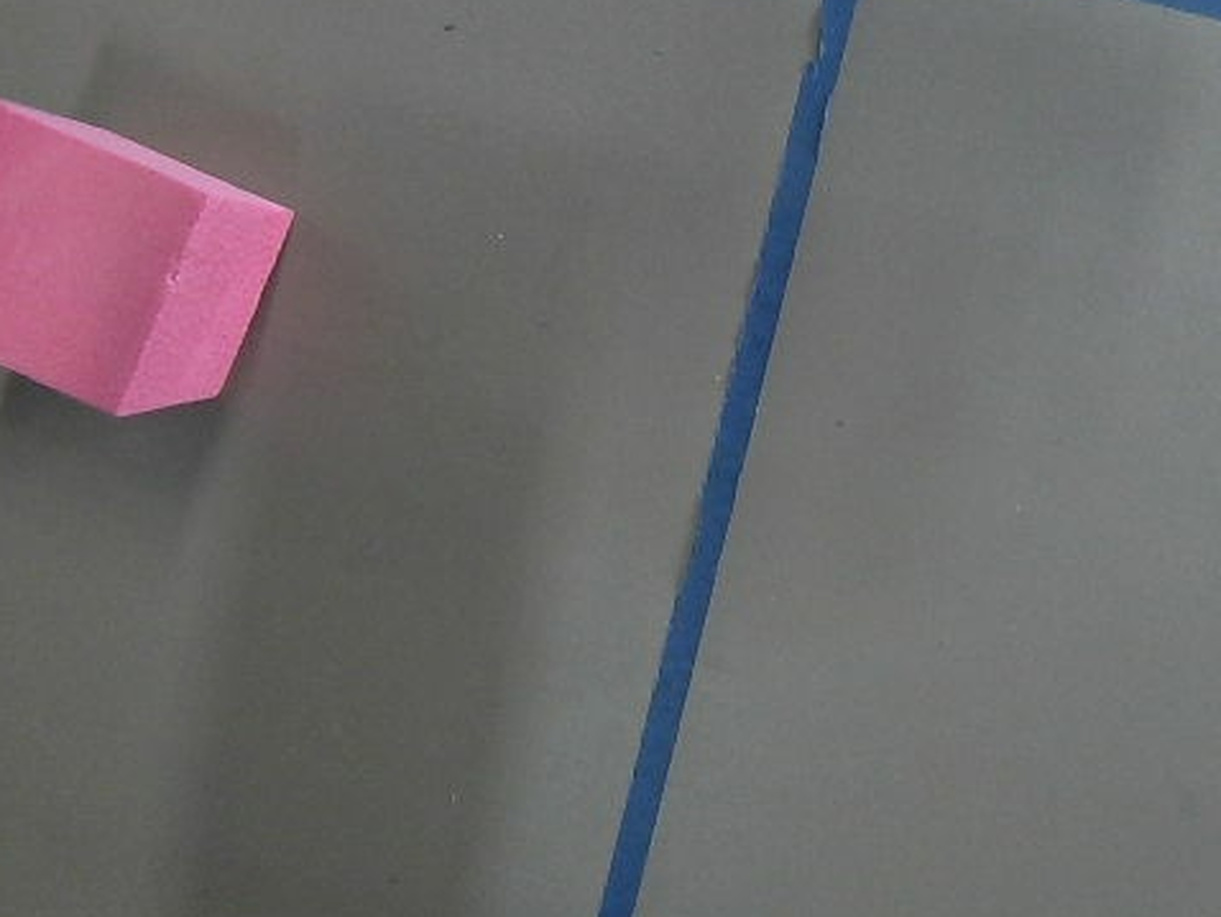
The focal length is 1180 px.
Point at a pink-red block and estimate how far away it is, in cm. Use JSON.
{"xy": [93, 259], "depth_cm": 28.9}
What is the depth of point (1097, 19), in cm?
34.5
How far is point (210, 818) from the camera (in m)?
0.350
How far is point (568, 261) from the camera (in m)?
0.347
